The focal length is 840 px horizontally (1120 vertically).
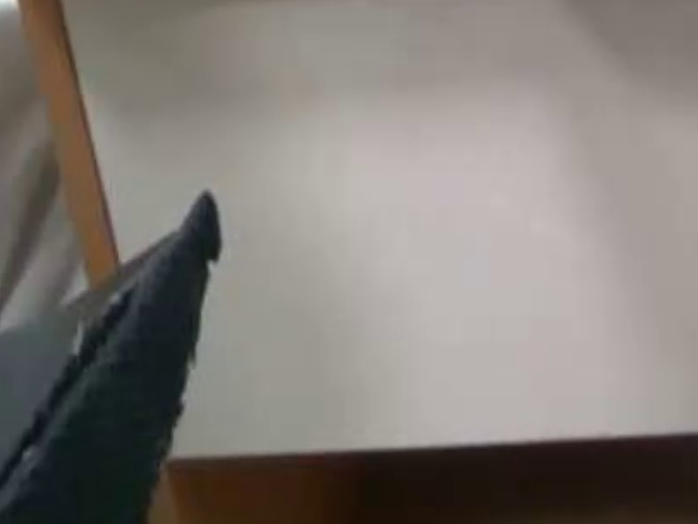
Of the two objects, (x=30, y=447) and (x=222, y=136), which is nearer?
(x=30, y=447)

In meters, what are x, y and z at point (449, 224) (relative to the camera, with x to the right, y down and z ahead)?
(0.034, -0.010, 0.278)

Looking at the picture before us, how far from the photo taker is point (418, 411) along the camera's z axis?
1.004 ft

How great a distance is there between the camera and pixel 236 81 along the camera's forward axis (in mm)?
274

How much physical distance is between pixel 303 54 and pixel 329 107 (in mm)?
15

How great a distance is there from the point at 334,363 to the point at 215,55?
0.091m

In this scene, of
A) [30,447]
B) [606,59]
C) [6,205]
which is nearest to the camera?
[30,447]

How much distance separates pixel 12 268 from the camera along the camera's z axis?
1.189ft

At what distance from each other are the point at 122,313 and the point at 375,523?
19.85 inches

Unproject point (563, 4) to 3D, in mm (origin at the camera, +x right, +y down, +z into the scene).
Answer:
(65, -59, 244)

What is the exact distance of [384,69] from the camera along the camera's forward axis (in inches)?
10.33

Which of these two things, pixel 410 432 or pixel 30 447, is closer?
pixel 30 447

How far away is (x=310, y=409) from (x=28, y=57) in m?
0.160

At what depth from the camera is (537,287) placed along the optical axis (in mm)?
280

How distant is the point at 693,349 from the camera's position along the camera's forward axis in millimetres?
276

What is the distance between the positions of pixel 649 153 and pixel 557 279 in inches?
1.76

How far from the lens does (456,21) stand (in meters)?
0.252

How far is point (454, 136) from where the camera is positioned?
266mm

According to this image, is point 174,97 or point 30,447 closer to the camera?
point 30,447

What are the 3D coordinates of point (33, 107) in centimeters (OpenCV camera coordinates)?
(-12.7, -4.8, 36.6)

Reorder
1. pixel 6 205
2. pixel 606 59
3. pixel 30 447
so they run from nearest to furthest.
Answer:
pixel 30 447, pixel 606 59, pixel 6 205

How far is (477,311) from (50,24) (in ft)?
0.503

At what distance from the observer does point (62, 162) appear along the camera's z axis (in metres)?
0.297
